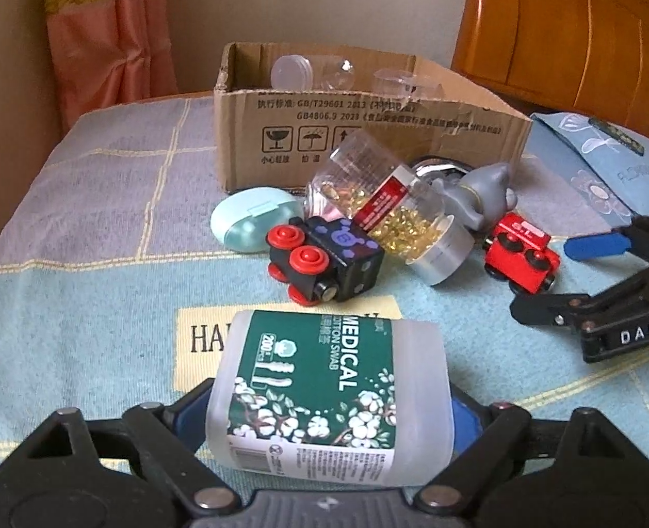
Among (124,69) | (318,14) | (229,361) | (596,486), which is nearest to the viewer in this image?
(596,486)

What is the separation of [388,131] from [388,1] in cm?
81.9

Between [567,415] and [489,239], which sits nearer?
[567,415]

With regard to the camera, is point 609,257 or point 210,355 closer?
point 210,355

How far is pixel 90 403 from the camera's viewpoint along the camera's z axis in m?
0.15

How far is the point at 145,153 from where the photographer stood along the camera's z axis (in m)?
0.32

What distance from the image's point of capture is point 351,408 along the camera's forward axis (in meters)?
0.11

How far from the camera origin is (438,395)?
117mm

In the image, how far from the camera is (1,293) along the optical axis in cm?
18.3

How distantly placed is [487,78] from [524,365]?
0.84 meters

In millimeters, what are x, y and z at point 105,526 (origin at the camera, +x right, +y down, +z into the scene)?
(-36, 41, 44)

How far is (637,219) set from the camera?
0.23m

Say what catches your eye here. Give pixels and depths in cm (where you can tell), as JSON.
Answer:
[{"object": "pale blue case", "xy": [255, 217], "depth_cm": 22.8}, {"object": "grey toy", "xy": [480, 194], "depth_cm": 24.5}, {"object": "red train", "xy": [520, 255], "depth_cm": 21.9}, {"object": "cardboard box", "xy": [363, 128]}, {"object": "black toy train", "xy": [325, 262], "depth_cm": 19.4}, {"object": "white cotton swab box", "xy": [325, 396], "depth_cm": 11.7}]

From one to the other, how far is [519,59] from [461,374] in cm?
91.3

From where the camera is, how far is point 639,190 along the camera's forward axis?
0.59 m

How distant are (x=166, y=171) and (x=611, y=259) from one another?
40.0 centimetres

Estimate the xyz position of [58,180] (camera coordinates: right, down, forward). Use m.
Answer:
(-0.235, -0.078, 0.277)

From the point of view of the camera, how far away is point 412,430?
0.11m
